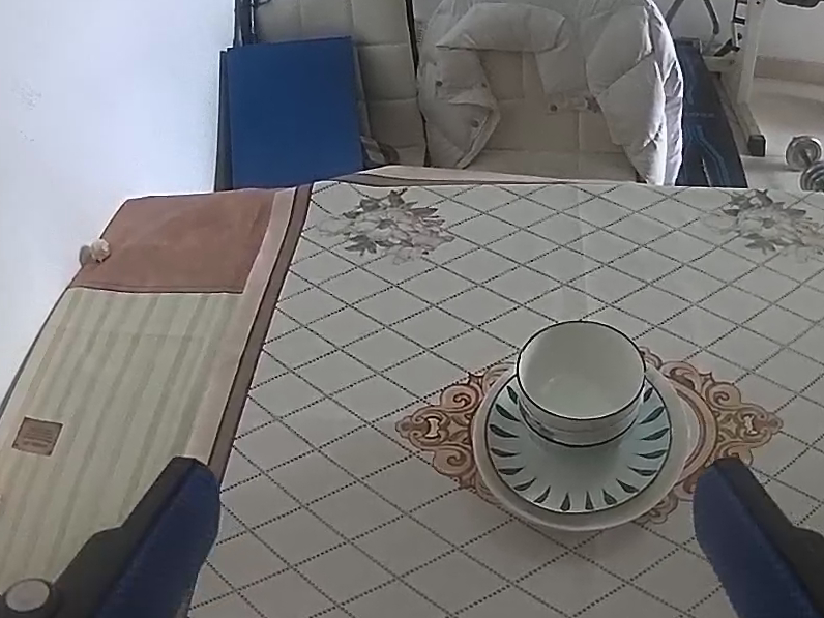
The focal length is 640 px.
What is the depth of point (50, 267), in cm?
82.7
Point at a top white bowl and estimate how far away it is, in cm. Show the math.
Position in the image: (578, 372)
Edges: (515, 373), (641, 393)
Span in the image = sqrt((641 - 515)^2 + (393 - 373)^2) = 128 px
Actual span ≈ 11.2 cm
Depth = focal length * actual span / span in the image = 640 * 11.2 / 128 = 56.0 cm
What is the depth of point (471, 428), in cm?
66.2
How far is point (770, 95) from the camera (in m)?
2.384
